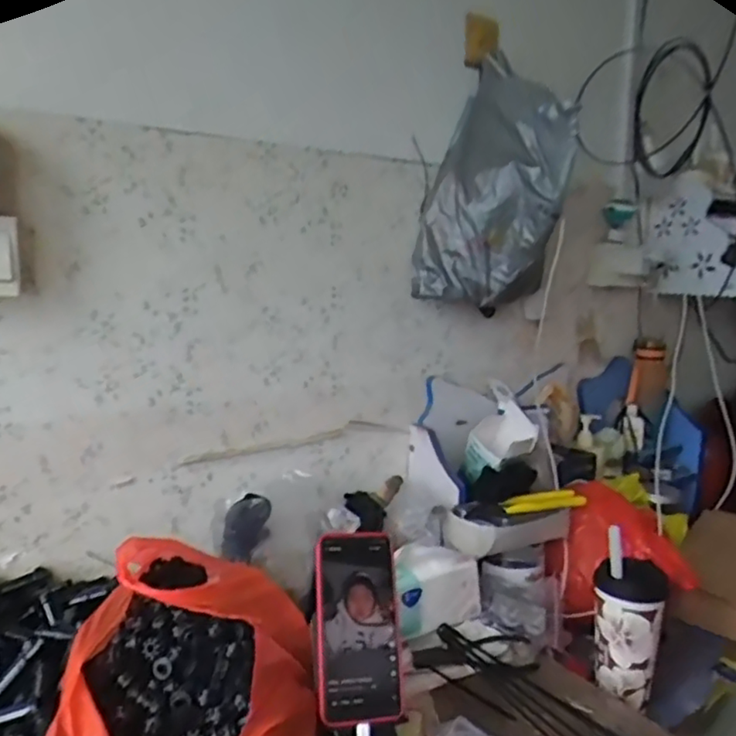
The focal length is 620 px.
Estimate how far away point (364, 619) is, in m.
0.570
